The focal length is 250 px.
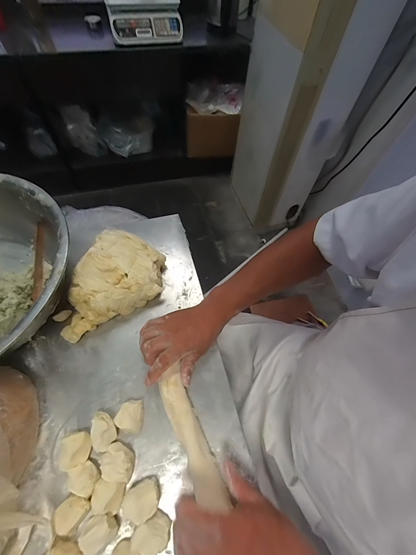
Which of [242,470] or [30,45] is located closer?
[242,470]

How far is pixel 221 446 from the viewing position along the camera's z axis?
38.6cm

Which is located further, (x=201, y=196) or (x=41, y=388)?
(x=201, y=196)

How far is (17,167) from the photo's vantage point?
180.2 centimetres

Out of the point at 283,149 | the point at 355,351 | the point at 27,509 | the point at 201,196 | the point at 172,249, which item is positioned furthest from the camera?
the point at 201,196

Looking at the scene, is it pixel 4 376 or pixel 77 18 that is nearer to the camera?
pixel 4 376

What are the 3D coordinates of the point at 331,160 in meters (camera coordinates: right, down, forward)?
(0.637, -0.605, 1.289)

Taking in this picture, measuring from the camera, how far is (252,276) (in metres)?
0.434

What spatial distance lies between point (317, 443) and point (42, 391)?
1.374 feet

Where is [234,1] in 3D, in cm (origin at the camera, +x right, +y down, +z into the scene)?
(13.1, -135.0, 122.8)

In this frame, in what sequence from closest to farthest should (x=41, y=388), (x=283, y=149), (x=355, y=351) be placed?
(x=355, y=351)
(x=41, y=388)
(x=283, y=149)

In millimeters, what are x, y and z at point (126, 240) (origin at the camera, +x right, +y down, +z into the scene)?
(-157, -72, 485)

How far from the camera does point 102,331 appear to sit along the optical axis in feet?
1.513

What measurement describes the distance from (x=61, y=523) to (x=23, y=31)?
1.930m

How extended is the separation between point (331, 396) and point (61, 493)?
394 millimetres

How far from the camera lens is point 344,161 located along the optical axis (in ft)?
4.277

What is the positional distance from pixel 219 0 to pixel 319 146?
32.15 inches

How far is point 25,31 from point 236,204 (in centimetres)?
144.5

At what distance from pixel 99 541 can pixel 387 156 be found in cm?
153.8

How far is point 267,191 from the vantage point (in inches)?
60.31

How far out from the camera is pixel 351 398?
275 millimetres

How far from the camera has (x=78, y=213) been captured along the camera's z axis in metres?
1.039

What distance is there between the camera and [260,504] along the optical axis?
31.1cm
